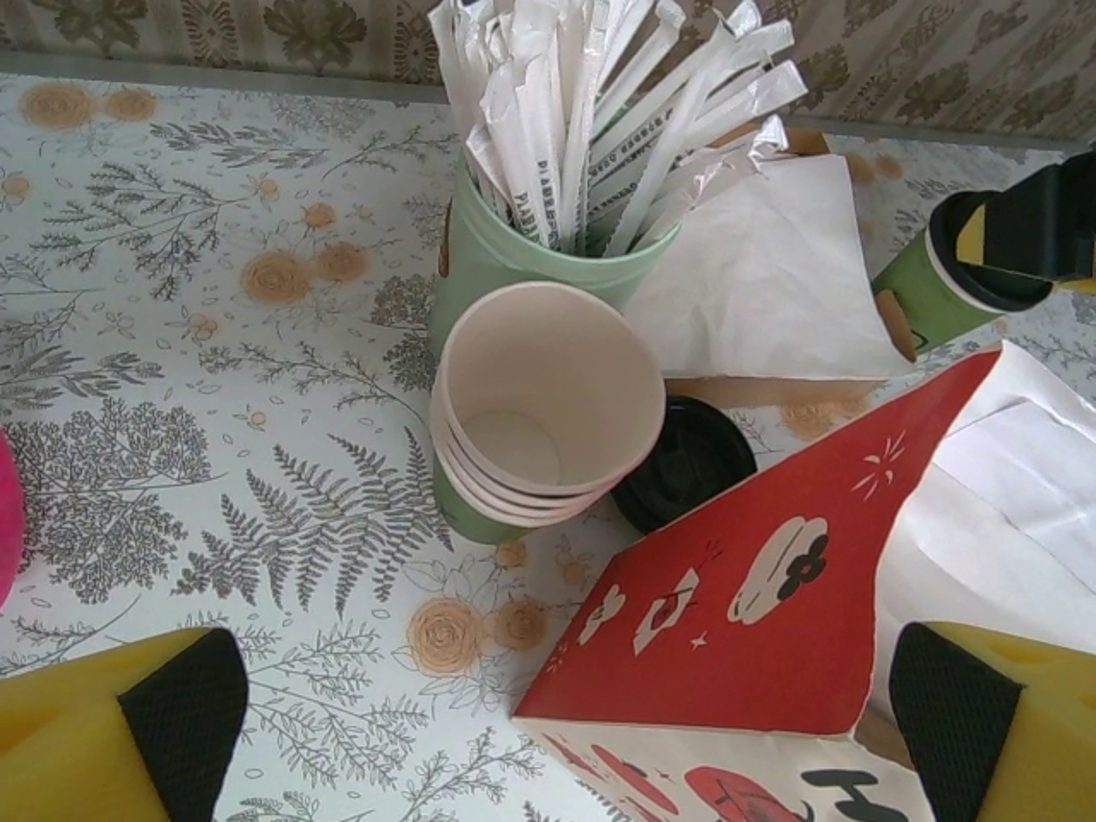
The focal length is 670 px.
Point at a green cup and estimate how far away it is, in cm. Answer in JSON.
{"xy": [947, 278], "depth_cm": 42.3}
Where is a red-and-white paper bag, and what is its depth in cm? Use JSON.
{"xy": [771, 584], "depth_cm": 18.4}
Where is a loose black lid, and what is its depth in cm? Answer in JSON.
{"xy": [684, 464], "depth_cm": 41.3}
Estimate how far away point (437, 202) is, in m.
0.466
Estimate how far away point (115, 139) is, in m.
0.422
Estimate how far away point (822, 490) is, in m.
0.195
